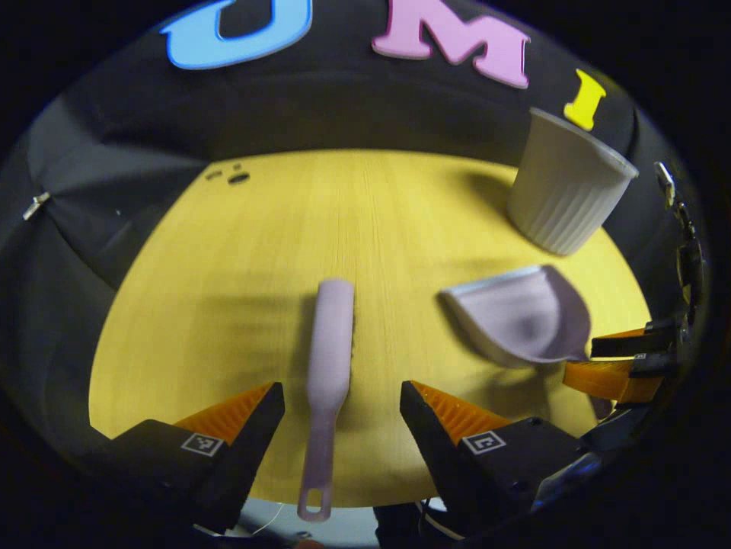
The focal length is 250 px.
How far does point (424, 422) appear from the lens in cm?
10.5

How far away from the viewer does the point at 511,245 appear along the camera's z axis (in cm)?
34.4

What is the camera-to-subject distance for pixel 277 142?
487 millimetres

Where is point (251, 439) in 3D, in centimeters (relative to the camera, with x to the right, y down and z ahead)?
(-5.2, 9.1, 8.2)

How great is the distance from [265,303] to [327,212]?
0.194 metres

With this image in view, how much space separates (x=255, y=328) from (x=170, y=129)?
0.612m

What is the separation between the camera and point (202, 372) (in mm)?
206

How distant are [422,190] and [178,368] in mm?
496

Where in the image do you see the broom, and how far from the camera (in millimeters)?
[330, 358], 177 millimeters

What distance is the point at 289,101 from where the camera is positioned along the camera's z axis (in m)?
0.373

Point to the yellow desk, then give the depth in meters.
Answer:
[229,305], 0.262 meters

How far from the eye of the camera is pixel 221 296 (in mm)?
269

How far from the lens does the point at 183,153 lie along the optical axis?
447mm

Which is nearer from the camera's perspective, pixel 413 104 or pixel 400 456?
pixel 400 456

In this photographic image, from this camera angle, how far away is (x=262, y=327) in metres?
0.248

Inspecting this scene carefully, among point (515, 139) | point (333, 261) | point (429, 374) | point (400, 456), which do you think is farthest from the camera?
point (515, 139)

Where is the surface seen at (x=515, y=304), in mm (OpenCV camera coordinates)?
(197, 43, 274)

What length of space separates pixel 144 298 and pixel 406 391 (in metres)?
0.385

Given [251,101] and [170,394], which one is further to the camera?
[251,101]
